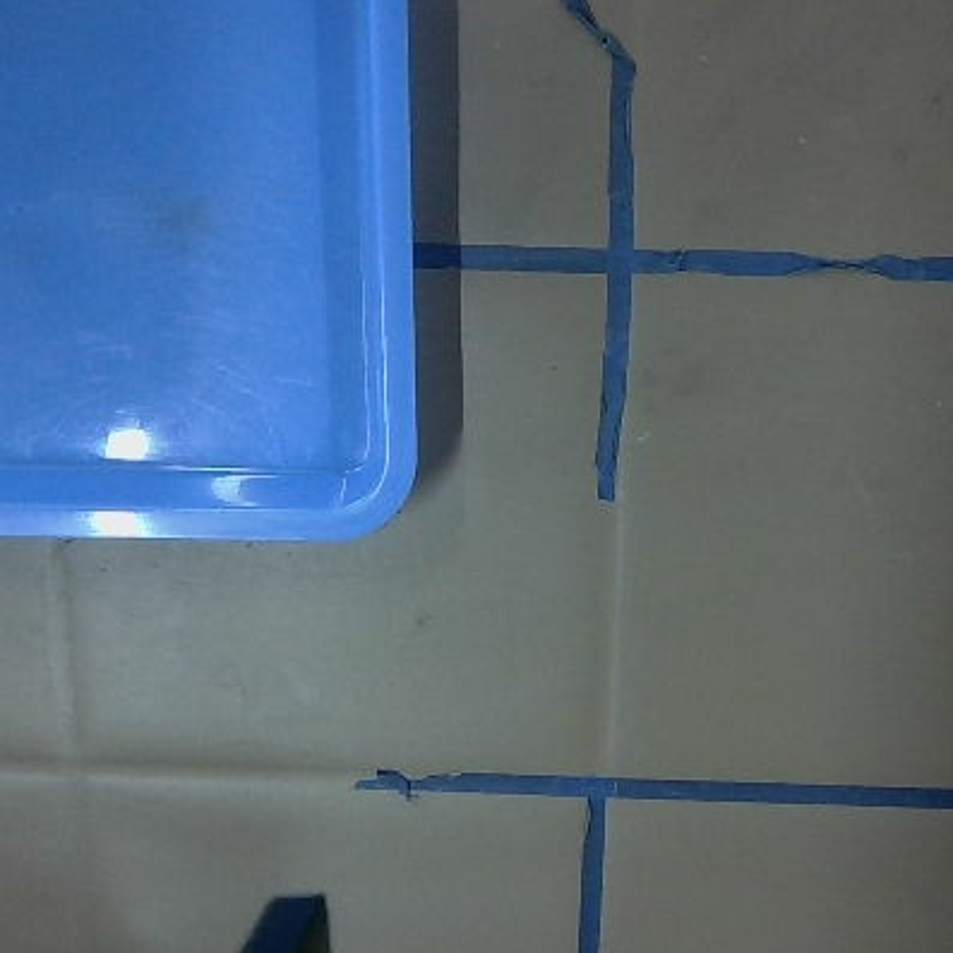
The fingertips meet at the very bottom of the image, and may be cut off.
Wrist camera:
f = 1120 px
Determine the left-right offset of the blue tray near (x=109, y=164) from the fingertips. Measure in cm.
20.5 cm left.
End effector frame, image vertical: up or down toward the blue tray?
Up.
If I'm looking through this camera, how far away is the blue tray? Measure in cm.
Roughly 45.4 cm.
